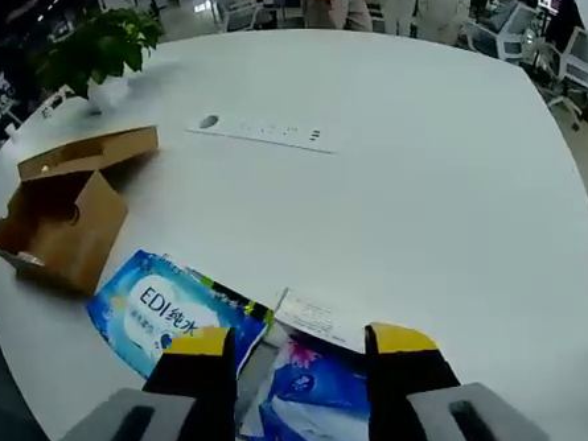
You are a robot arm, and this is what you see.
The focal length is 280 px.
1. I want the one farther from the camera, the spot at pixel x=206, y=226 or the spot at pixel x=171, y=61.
the spot at pixel x=171, y=61
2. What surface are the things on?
They are on a large white table in what looks like an office.
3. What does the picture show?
A gripper with yellow-tipped fingers reaches toward blue packages on a white table, with an open cardboard box, a potted plant and a white strip with what look like sockets also on it.
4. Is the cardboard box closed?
No, the cardboard box is open.
